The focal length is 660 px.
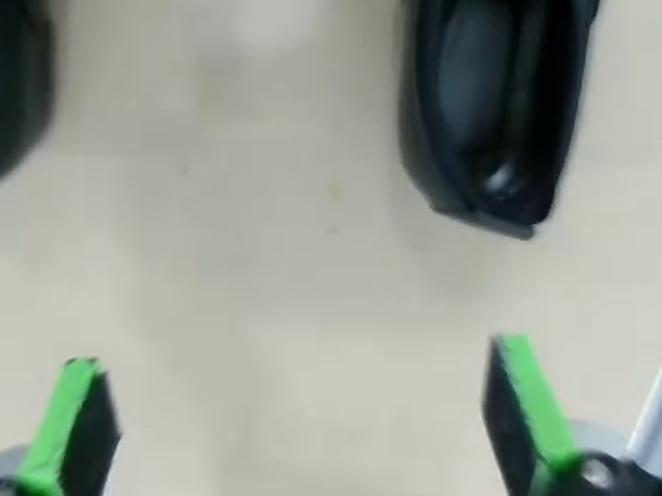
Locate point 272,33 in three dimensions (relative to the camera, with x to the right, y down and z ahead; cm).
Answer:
(-2.7, -10.0, 29.7)

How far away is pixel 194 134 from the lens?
12.61 inches

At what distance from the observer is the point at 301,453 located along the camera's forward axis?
0.423 metres

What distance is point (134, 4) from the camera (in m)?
0.289

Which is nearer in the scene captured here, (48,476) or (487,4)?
(48,476)

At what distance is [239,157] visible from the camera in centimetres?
32.6

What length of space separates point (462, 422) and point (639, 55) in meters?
0.245

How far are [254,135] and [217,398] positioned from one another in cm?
17.2

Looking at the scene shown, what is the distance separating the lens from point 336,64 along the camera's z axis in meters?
0.304

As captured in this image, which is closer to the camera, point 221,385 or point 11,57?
point 11,57

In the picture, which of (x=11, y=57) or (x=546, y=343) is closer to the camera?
(x=11, y=57)

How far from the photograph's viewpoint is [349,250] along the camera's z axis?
13.79 inches

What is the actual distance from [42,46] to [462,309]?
0.850ft

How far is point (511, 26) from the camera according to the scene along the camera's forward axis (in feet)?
0.895

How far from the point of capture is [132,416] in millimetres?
411

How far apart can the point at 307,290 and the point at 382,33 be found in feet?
0.474

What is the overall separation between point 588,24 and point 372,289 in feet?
0.615

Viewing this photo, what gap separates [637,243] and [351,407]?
197mm

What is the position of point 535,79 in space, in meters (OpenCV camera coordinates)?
(0.086, -0.070, 0.263)

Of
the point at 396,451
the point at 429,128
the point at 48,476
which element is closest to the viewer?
the point at 48,476

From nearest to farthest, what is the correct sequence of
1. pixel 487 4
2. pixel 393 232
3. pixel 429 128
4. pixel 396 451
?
1. pixel 429 128
2. pixel 487 4
3. pixel 393 232
4. pixel 396 451

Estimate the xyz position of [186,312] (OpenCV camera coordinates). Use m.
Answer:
(-0.082, 0.037, 0.370)

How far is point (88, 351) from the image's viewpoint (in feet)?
1.263
